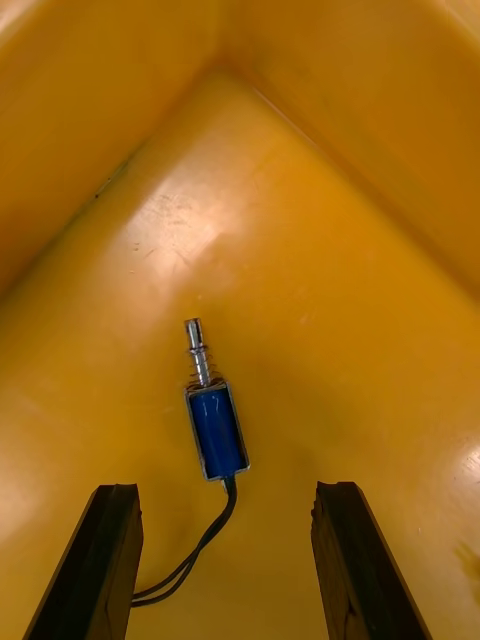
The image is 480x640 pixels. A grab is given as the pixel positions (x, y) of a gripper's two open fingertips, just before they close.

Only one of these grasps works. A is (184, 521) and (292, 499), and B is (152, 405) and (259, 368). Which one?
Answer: B

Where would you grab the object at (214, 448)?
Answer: [[159, 431], [266, 401]]

